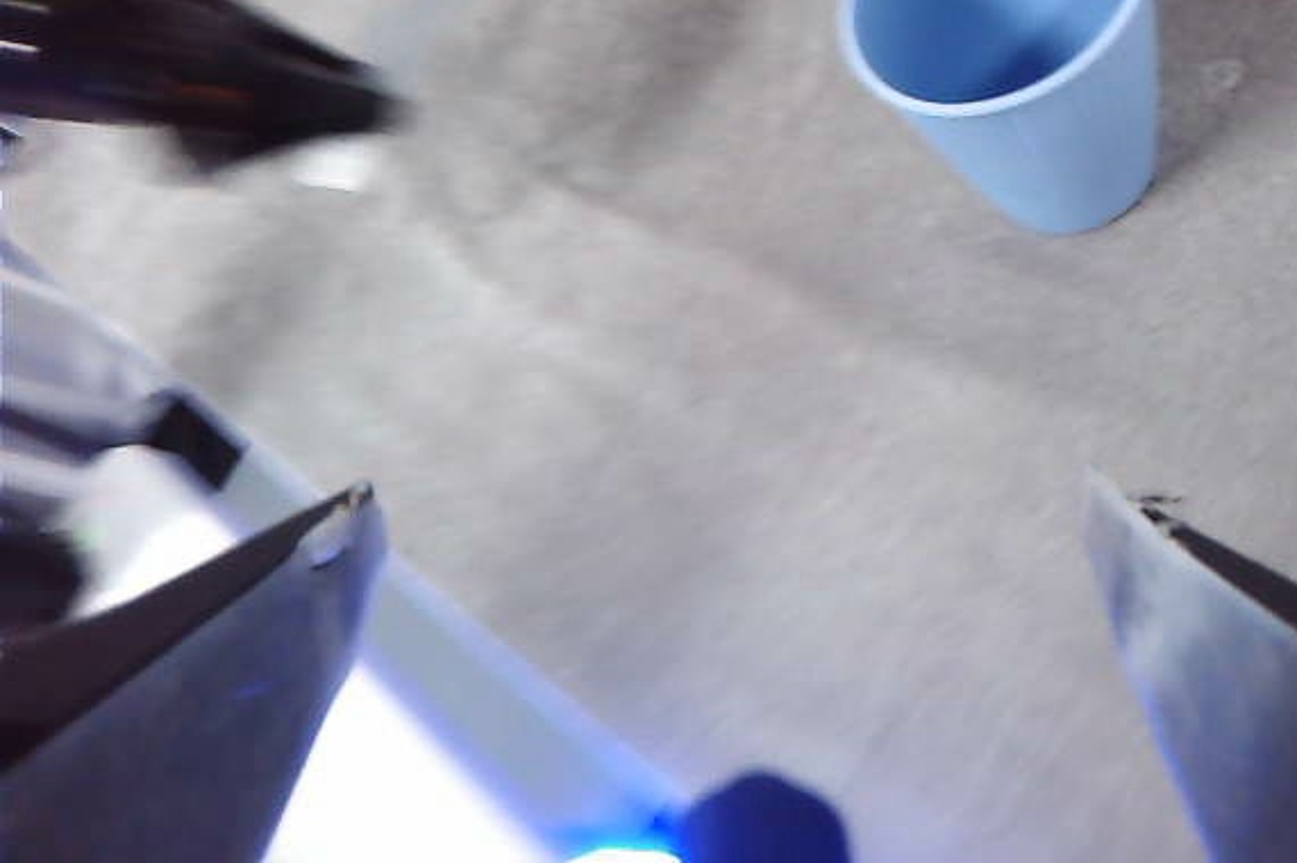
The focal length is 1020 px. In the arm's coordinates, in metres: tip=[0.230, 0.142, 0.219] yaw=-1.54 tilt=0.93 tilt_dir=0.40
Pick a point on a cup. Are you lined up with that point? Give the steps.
Cup: at (996, 10)
Going straight down, the gripper lands at: (1049, 701)
Error right in the image ≈ 0.021 m, ignoring height (the point only appears left of the landing spot because of the viewpoint)
Error up in the image ≈ 0.206 m
Image right, in the arm's axes = (cos(yaw), sin(yaw)) = (cos(-1.54), sin(-1.54)) = (0.031, -1.000)
Image up, in the arm's axes = (-sin(yaw), cos(yaw)) = (1.000, 0.031)
Move = error right · image right + error up · image up = 0.021 · (0.031, -1.000) + 0.206 · (1.000, 0.031) = (0.207, -0.015) m
Target = tip + move = (0.230, 0.142) + (0.207, -0.015) = (0.437, 0.127) m
Distance to move = √(0.207² + (-0.015)²) = 0.208 m
Lined up (within 0.02 m)? 0.208 ≥ 0.02, so no
